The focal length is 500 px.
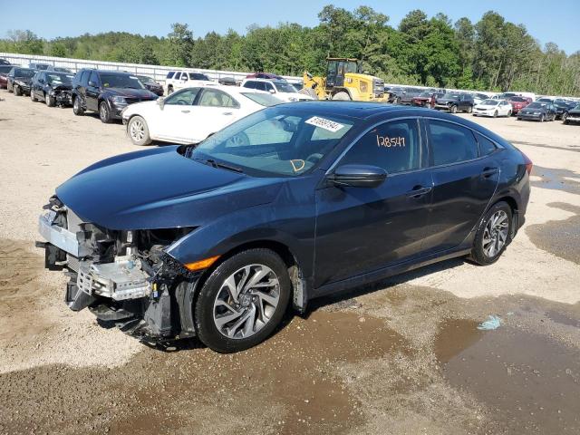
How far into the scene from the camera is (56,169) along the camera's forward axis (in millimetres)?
9078

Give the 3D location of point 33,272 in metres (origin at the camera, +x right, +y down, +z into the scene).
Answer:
(-2.37, 0.51, 4.58)

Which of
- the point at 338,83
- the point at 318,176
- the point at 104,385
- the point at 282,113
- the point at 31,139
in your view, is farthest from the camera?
the point at 338,83

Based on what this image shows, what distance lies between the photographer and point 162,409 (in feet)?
9.61

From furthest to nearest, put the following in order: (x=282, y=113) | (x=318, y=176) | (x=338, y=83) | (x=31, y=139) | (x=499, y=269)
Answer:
(x=338, y=83) > (x=31, y=139) > (x=499, y=269) > (x=282, y=113) > (x=318, y=176)

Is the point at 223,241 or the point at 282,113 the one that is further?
the point at 282,113

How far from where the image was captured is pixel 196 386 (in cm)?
315

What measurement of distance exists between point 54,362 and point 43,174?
6.16 meters

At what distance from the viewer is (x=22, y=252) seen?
16.5 ft

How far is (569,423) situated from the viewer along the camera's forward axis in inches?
120

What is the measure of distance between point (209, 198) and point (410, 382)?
1849 mm

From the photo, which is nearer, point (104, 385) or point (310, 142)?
point (104, 385)

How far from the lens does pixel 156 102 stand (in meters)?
12.1

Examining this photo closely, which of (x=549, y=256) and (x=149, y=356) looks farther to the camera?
(x=549, y=256)

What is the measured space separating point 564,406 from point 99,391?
2966 mm

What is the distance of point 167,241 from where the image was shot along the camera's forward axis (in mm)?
3246

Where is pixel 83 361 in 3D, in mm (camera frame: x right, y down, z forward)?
(-1388, 967, 3332)

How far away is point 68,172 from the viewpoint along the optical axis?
879 centimetres

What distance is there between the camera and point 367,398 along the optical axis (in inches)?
125

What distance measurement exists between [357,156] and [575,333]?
2442mm

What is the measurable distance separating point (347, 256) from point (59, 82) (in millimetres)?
21974

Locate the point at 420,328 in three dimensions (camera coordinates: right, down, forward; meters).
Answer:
(1.09, 0.93, 4.15)

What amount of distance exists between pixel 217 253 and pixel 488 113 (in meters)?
37.0
